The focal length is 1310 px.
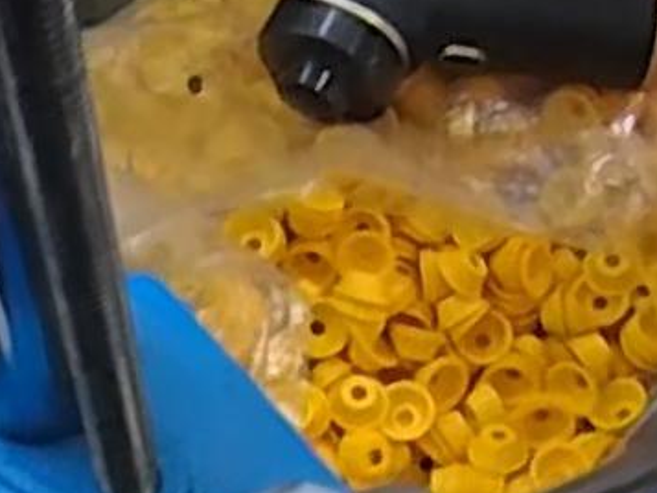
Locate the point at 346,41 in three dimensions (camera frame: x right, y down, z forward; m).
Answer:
(0.007, -0.081, 0.518)

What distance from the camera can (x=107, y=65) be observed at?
0.566 meters

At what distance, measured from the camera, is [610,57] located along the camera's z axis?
0.550m

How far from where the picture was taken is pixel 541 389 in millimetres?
547

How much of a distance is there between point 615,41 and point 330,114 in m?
0.122

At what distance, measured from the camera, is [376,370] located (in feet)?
1.770

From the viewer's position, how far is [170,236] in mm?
525

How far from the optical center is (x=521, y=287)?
1.798 ft

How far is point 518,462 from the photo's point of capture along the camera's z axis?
525 millimetres

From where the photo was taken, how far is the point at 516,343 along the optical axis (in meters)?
0.547

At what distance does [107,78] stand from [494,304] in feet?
0.630

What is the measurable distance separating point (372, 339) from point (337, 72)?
10.9 centimetres

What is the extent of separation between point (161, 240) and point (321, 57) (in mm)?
97

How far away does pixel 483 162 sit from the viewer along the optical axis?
1.809 ft

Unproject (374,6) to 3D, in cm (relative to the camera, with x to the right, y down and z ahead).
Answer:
(1.8, -9.5, 51.9)

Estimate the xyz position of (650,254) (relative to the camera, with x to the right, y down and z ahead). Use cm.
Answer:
(13.9, 0.4, 56.6)
